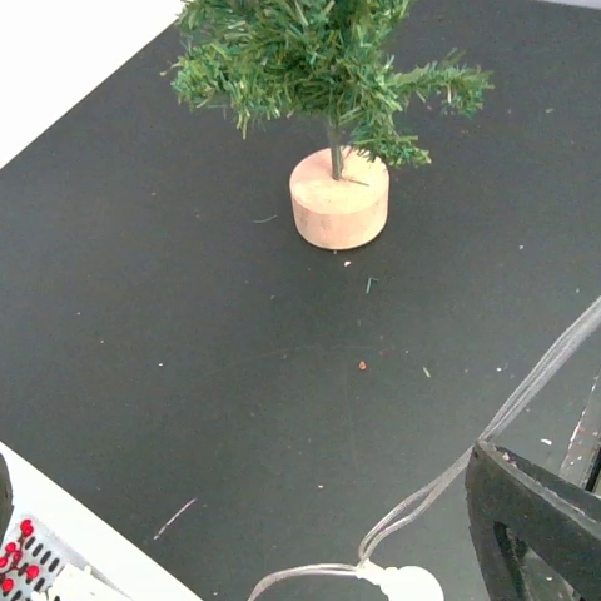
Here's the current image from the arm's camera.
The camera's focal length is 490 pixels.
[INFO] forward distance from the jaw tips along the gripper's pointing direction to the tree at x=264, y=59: 26.4 centimetres
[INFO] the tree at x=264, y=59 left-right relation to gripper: right
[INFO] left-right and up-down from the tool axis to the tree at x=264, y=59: right: 1.3 centimetres, up: 7.7 centimetres
